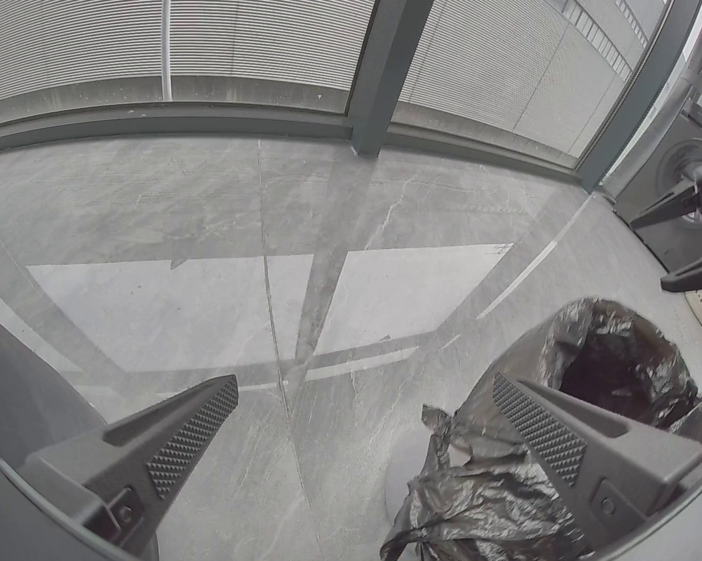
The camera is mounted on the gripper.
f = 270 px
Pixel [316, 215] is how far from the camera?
~19.9in
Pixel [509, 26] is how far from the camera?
~21.4in
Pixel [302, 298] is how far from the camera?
~15.4in
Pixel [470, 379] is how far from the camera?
~14.7in
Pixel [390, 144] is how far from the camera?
~30.8in
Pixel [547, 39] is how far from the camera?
~22.9in
